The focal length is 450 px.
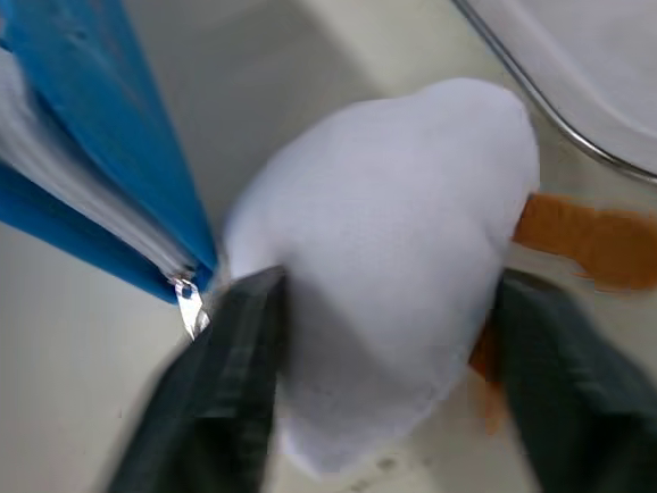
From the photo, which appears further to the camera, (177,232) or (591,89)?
(591,89)

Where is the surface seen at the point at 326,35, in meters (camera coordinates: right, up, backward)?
(-0.001, 0.072, -0.153)

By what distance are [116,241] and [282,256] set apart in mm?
37

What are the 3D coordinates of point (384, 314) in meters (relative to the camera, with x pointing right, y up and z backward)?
(0.010, -0.012, -0.080)

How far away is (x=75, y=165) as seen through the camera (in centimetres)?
8.0

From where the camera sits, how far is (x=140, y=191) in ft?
0.293

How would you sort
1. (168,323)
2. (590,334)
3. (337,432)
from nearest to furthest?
(590,334) < (337,432) < (168,323)

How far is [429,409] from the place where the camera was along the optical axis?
88 mm

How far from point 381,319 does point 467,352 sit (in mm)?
19

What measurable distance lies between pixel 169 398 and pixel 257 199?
57 millimetres

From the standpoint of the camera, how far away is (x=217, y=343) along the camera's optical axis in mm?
68

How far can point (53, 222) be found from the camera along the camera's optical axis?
86 mm

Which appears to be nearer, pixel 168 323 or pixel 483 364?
pixel 483 364

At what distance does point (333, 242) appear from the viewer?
8.5 cm

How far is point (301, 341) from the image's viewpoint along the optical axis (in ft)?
0.282

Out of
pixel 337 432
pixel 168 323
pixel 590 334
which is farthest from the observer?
pixel 168 323

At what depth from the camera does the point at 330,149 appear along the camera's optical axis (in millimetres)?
99

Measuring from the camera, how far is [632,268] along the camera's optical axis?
0.093 metres

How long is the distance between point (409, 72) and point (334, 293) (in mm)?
88

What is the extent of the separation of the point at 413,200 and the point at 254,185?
0.051 meters

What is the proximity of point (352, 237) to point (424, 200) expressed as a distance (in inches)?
0.60

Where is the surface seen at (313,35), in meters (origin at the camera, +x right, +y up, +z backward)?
(-0.005, 0.073, -0.154)

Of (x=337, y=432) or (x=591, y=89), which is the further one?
(x=591, y=89)
